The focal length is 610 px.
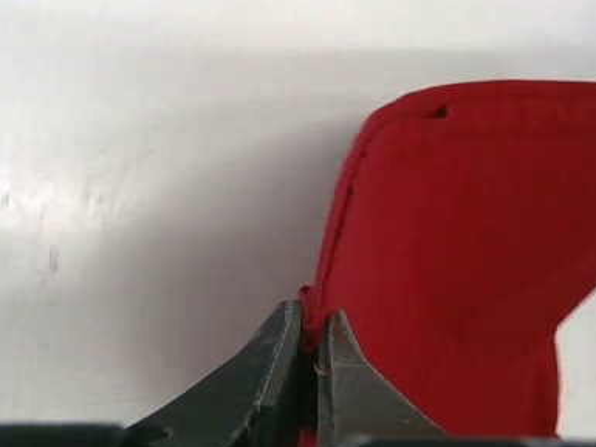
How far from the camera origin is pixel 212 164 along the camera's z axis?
15.59 inches

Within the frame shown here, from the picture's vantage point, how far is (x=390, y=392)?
0.292 ft

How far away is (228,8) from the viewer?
15.93 inches

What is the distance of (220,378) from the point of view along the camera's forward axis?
96 millimetres

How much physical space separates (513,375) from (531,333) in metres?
0.038

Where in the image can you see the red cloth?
(489, 246)

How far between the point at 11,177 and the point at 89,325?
0.308 ft

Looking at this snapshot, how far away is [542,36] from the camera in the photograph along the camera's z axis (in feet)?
1.742

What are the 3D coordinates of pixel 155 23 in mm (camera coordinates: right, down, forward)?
(-87, -122, 383)

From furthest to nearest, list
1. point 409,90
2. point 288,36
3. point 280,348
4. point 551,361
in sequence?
point 551,361 > point 409,90 > point 288,36 > point 280,348

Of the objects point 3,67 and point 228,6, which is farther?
point 228,6

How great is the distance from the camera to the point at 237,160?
1.324ft

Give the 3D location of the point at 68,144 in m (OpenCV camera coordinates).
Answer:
(-0.131, -0.045, 0.359)

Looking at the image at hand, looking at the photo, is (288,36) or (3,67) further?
(288,36)

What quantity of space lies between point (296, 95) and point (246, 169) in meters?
0.064

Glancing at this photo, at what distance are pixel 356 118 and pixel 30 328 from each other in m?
0.255

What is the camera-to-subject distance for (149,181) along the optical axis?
0.378m

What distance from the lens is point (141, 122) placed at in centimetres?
37.8
